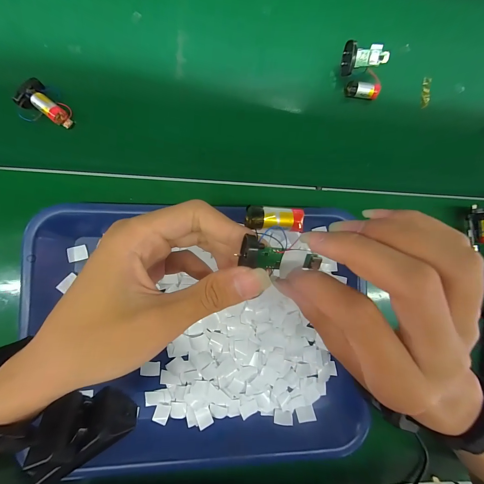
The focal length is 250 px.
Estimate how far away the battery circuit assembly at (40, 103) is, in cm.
26.3
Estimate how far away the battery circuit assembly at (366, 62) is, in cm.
29.0
